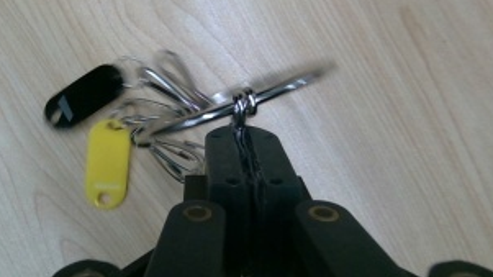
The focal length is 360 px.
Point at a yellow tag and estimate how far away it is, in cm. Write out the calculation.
Position in the image: (107, 163)
Edge pixels: (103, 209), (112, 121)
Apparent size = √((112 - 103)² + (209 - 121)²) = 88 px
Real size ≈ 4.7 cm
Distance from the camera = focal length × real size / apparent size = 360 × 4.7 / 88 = 19.2 cm
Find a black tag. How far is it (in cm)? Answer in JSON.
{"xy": [82, 97], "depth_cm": 18.8}
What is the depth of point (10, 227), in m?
0.187
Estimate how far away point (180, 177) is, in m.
0.189
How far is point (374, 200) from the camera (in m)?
0.193
